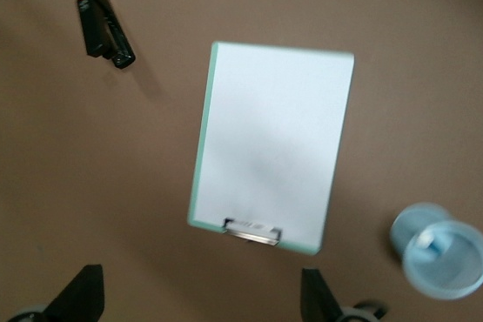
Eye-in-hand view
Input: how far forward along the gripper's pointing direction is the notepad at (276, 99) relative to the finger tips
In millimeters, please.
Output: Roughly 378mm
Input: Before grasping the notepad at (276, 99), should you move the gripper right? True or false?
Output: True
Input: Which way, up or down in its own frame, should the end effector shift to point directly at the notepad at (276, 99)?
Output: Up
